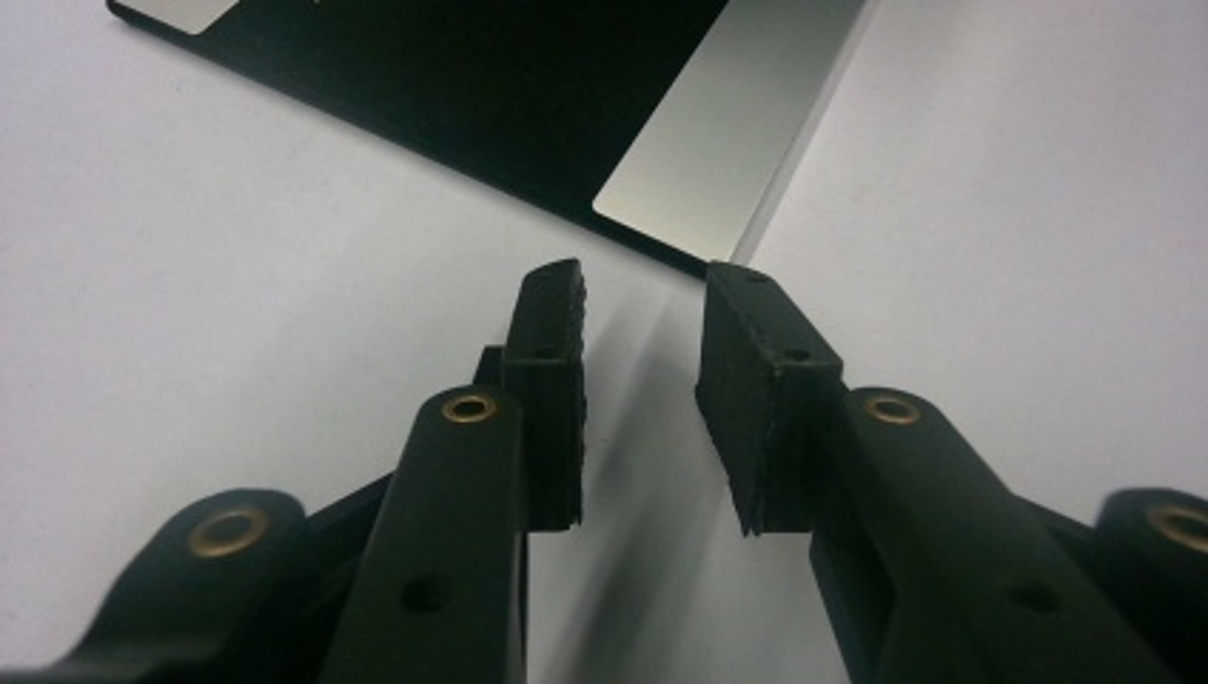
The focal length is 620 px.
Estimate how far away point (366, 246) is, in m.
0.12
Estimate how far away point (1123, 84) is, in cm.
14.6
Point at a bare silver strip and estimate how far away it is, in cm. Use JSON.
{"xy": [690, 189], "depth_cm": 12.9}
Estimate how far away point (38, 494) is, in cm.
9.8
